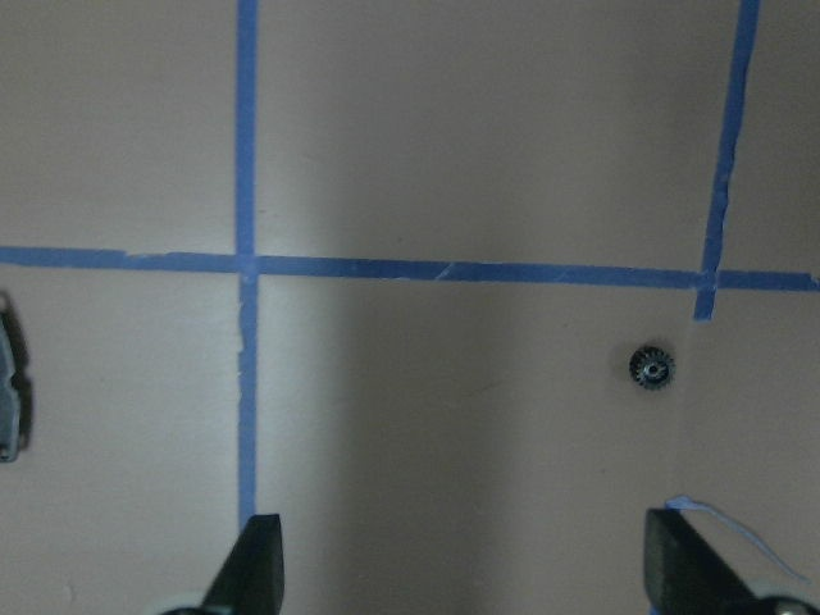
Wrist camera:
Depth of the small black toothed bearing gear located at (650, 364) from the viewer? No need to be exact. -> 12 inches.
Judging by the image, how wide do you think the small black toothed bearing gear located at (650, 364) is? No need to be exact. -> 1 inch.
